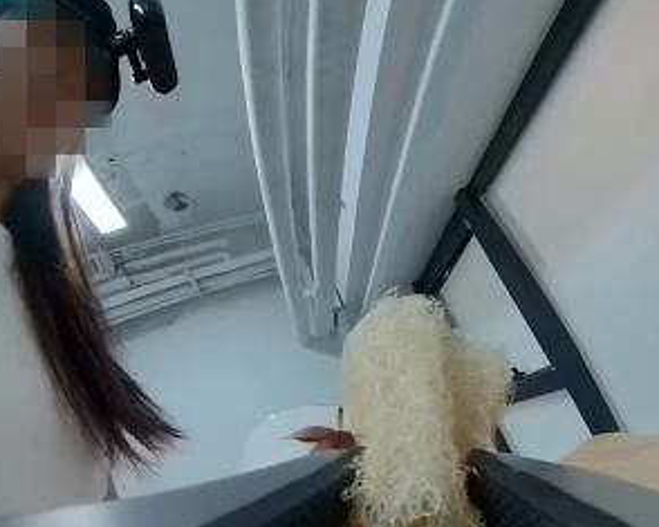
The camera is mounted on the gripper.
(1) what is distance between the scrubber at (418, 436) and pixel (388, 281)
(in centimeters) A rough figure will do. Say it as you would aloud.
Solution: two hundred ten centimetres
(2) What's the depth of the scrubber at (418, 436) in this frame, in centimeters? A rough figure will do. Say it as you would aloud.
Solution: nine centimetres
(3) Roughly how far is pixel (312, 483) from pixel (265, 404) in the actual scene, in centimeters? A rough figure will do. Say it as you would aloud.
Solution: two hundred ninety centimetres
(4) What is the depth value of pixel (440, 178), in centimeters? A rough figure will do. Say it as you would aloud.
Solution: one hundred thirty-five centimetres
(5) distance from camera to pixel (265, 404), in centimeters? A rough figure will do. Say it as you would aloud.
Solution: two hundred seventy-two centimetres
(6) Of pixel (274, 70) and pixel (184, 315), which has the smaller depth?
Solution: pixel (274, 70)
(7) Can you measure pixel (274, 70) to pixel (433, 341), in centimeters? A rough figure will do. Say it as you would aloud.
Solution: one hundred four centimetres
